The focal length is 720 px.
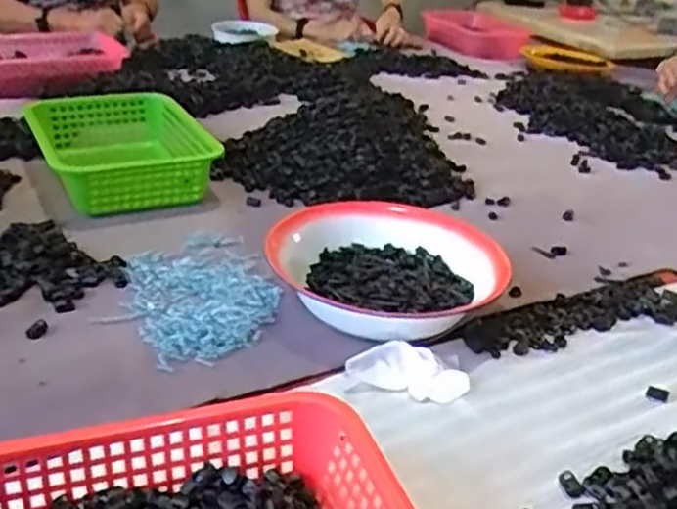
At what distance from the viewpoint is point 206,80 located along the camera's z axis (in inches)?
56.00

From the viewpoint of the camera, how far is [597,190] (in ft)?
3.738

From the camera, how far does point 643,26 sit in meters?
2.576

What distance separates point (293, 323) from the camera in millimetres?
732

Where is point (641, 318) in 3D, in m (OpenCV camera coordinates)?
(0.334, 0.071, 0.796)

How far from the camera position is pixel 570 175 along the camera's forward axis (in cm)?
117.3

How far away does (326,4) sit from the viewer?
208.0 centimetres

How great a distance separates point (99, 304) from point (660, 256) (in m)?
0.698

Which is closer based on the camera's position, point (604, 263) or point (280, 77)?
point (604, 263)

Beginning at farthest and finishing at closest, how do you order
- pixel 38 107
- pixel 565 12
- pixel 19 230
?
pixel 565 12
pixel 38 107
pixel 19 230

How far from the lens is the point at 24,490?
464 millimetres

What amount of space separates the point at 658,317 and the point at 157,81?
86.8 centimetres

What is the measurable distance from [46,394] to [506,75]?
53.20 inches

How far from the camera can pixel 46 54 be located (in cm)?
124.2

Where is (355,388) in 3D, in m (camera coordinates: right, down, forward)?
(0.016, 0.122, 0.662)

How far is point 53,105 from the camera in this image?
101.3 centimetres

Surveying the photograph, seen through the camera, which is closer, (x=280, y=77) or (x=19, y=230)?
(x=19, y=230)

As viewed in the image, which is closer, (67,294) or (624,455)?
(624,455)

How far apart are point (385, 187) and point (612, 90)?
2.836 ft

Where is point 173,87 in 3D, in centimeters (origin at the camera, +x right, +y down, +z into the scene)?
(-29.1, -29.4, 127.5)

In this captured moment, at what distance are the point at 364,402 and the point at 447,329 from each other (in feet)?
0.464

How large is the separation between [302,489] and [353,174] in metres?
0.562

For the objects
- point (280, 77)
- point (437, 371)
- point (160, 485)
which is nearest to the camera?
point (160, 485)
